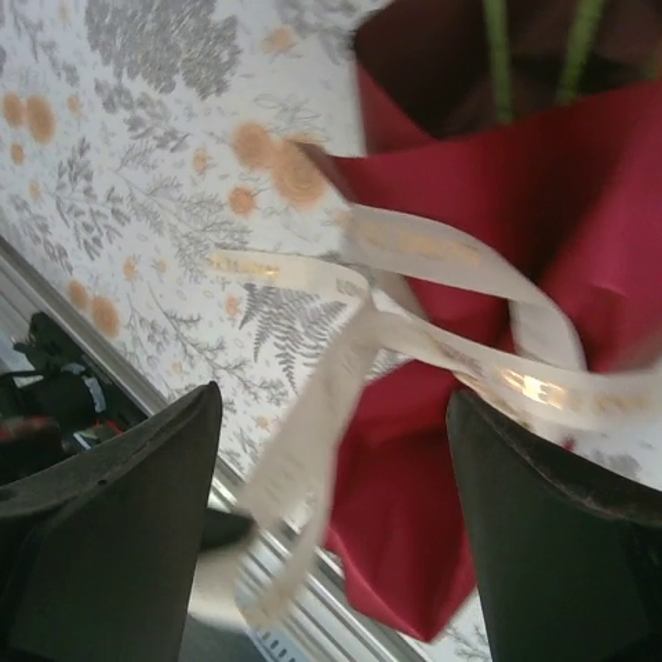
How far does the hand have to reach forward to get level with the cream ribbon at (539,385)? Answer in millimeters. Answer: 47 millimeters.
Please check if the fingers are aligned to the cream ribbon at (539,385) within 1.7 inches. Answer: No.
